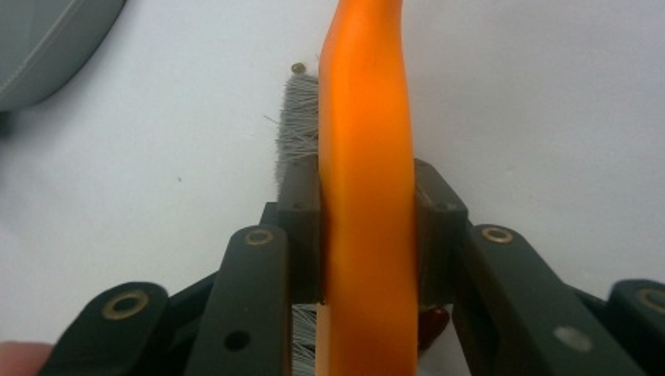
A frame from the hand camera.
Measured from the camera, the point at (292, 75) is 15 cm away.
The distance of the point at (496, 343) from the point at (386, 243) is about 3 cm.
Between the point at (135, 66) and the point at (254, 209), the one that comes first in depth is the point at (254, 209).
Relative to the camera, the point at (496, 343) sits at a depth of 6 cm.
